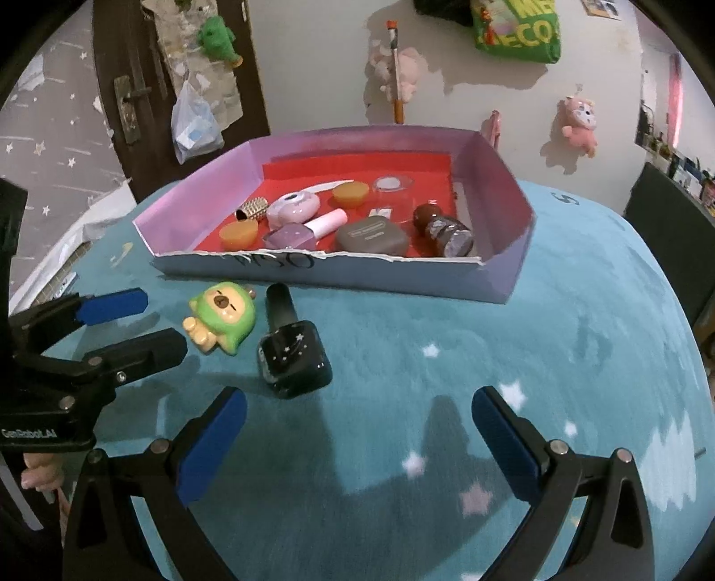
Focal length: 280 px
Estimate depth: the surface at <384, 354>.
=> 151 millimeters from the camera.
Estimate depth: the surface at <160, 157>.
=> 639 millimeters from the camera.
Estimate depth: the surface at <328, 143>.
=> 305 millimeters from the camera.
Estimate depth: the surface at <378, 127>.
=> 278 millimeters from the camera.
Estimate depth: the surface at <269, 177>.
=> 343 millimeters from the camera.
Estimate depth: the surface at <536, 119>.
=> 716 millimeters from the camera.
